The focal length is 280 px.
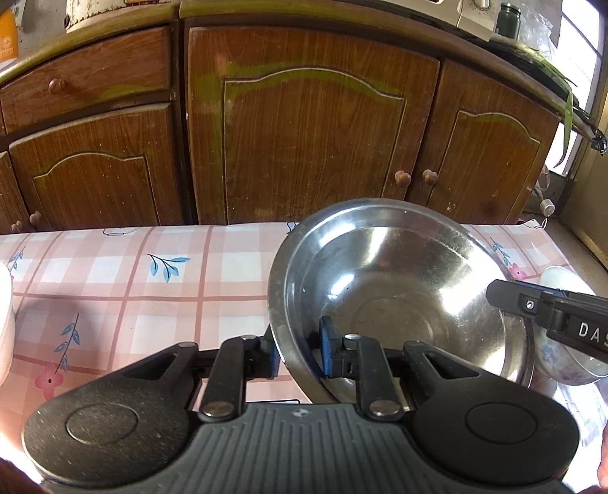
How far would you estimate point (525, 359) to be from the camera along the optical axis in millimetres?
121

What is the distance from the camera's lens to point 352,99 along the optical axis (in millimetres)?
364

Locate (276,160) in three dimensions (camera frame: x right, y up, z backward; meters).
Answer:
(-0.040, 0.153, -0.418)

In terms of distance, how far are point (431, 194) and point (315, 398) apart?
1.635 ft

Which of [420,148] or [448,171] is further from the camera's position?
[448,171]

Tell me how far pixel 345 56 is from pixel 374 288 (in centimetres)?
32.9

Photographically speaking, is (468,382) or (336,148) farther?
(336,148)

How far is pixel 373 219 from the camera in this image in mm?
188

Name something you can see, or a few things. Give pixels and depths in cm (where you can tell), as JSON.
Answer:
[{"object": "pink checked tablecloth", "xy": [151, 288], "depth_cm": 21.7}, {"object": "large steel bowl", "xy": [395, 296], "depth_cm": 18.8}, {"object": "small patterned white bowl", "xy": [562, 357]}]

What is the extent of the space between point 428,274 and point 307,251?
95mm

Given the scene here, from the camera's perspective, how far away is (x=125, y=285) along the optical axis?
0.215 metres

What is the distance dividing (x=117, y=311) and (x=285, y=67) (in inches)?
14.02

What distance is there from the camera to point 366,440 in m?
0.050

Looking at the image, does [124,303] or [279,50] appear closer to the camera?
[124,303]

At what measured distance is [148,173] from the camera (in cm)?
40.8

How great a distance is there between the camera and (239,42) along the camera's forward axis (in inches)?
11.37

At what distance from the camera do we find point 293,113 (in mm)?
371

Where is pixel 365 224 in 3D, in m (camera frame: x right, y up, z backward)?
(0.043, 0.024, -0.188)
